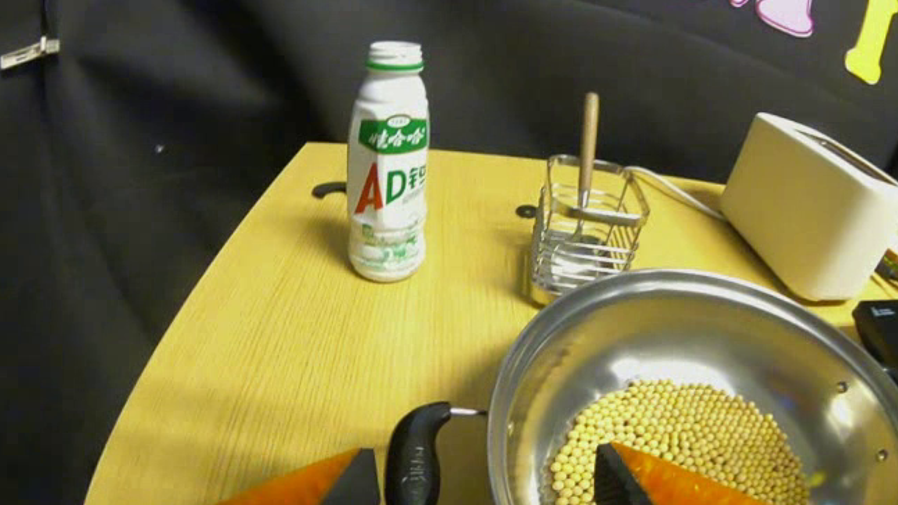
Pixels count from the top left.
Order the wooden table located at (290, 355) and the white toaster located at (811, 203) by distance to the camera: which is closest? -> the wooden table
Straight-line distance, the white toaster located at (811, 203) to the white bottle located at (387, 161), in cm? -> 42.5 centimetres
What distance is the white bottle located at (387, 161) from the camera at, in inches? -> 11.1 inches
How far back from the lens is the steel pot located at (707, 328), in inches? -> 11.3 inches
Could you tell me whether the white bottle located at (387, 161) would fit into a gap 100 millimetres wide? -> yes
